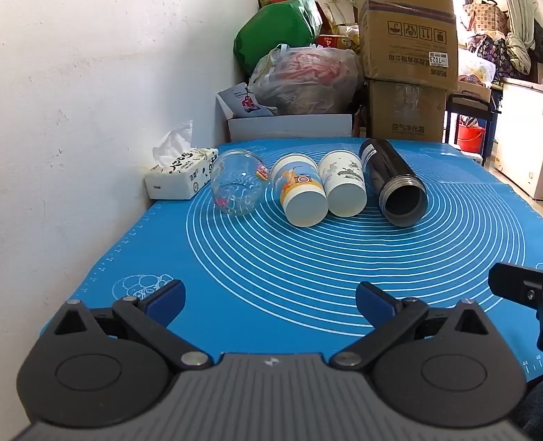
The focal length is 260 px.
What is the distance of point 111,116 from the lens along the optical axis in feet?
1.011

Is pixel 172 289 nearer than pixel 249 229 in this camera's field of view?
Yes

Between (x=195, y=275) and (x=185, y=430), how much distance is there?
22.2 centimetres

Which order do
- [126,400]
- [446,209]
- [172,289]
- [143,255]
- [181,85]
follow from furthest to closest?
[181,85] → [446,209] → [143,255] → [172,289] → [126,400]

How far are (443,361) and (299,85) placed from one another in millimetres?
764

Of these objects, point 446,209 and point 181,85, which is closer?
point 446,209

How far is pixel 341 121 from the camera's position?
0.651 meters

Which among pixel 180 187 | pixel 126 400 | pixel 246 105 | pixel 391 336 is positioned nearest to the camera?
pixel 126 400

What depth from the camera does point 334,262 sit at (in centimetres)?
25.0

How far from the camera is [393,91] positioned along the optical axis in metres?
0.624

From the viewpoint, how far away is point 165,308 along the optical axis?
4.31 inches

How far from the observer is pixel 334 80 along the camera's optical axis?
0.672 meters

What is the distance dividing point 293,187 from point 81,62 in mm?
332

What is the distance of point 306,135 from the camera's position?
27.06 inches

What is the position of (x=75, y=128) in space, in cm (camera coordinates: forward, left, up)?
(24.7, 24.9, 11.6)

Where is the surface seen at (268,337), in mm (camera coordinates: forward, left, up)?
(182, 3, -88)

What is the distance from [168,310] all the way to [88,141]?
293 millimetres

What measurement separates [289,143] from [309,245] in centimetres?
43.7

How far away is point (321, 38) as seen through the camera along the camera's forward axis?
2.967ft

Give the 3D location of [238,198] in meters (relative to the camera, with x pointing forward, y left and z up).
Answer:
(0.322, 0.042, 0.027)

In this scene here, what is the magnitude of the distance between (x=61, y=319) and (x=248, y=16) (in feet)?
4.100

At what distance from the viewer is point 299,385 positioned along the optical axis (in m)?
0.051

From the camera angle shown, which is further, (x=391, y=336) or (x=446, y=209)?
(x=446, y=209)
